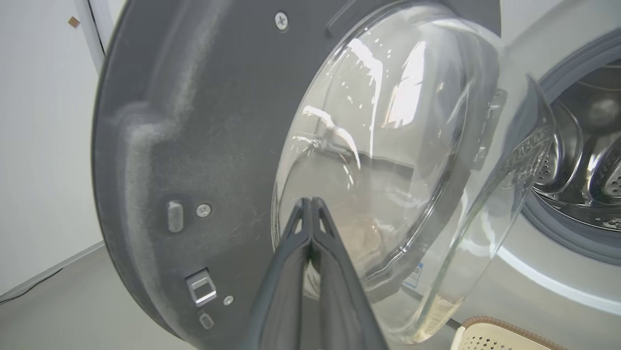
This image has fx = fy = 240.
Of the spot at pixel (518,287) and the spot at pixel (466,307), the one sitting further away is the spot at pixel (466,307).
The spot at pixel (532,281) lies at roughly 0.386 meters from the camera.
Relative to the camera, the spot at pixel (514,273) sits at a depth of 0.404 meters.
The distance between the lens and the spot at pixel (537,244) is 0.381 meters.
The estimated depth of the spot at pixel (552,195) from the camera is 0.360 meters.
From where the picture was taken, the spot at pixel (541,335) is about 0.402 meters away.
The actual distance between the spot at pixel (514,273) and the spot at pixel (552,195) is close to 0.150 meters.
